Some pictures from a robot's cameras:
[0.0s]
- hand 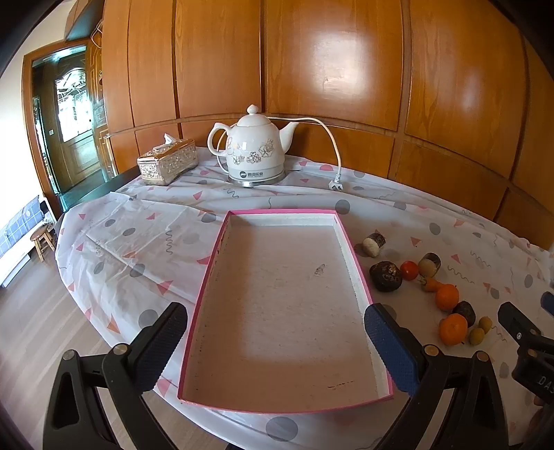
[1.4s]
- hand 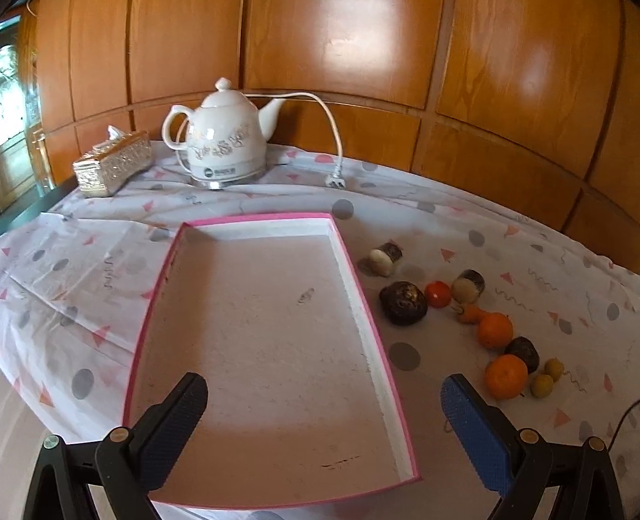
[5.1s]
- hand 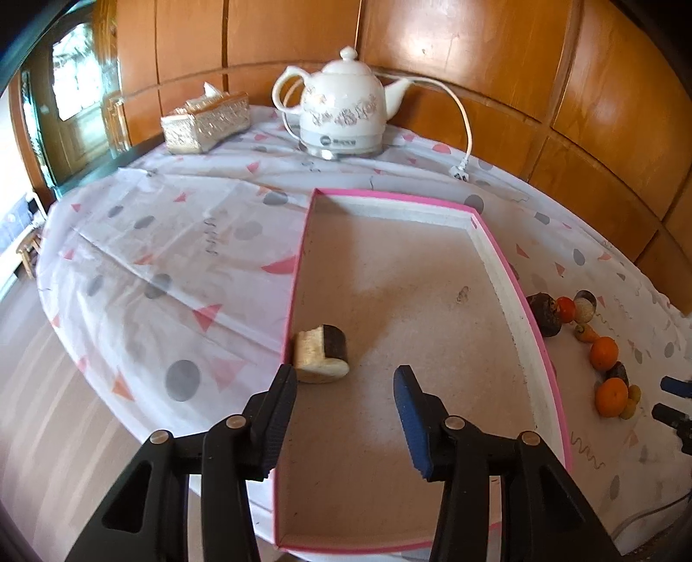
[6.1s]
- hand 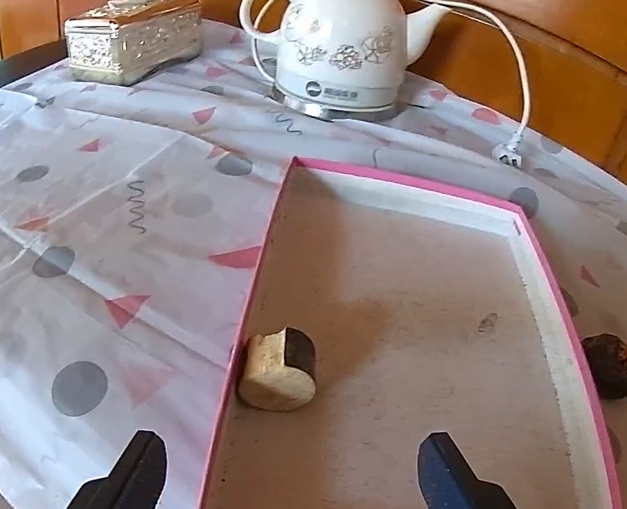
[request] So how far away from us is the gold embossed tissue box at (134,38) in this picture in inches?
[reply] 19.0 inches
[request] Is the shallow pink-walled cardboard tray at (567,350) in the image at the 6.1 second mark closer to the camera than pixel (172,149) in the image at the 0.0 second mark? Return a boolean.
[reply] true
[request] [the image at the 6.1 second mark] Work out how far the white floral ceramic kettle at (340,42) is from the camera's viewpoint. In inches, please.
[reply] 16.6 inches
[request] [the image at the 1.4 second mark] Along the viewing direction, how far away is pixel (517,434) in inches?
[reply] 2.2 inches
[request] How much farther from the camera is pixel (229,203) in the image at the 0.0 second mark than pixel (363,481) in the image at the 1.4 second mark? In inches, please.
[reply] 11.3 inches
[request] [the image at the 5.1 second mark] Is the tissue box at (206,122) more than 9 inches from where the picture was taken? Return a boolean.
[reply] true
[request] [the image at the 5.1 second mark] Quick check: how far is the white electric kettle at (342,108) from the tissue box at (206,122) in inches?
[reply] 10.4 inches
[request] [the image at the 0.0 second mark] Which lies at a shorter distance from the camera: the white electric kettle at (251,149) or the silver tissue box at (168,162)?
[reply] the white electric kettle
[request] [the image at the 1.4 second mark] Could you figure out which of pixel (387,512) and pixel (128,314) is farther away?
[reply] pixel (128,314)
